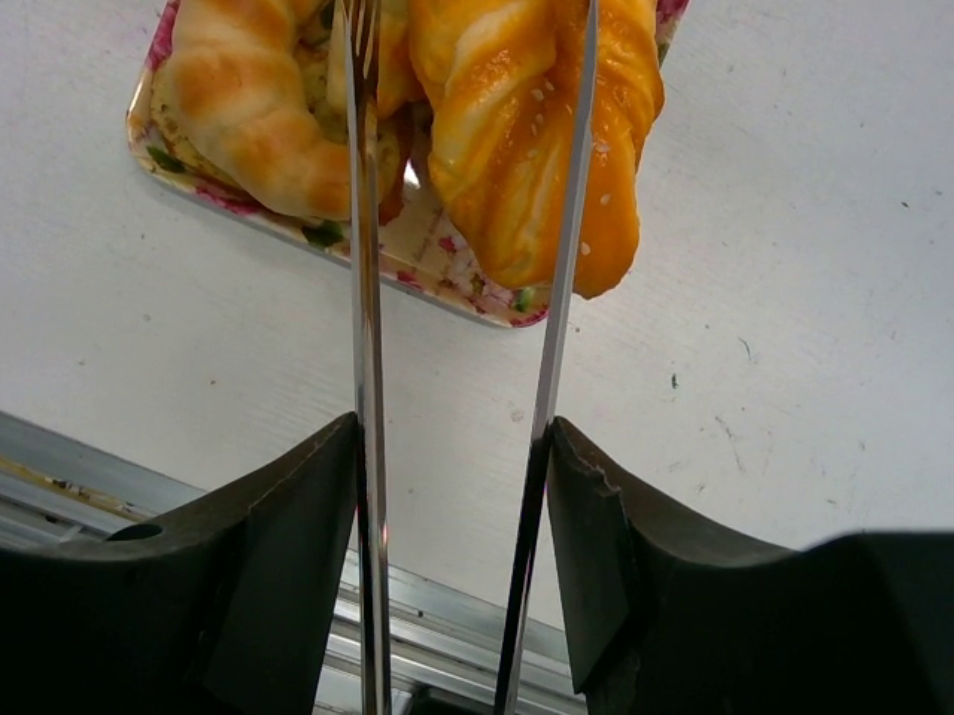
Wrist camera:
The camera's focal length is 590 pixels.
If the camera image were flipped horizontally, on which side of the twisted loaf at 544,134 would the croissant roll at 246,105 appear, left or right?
Right
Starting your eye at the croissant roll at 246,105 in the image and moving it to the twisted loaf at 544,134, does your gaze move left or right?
Right
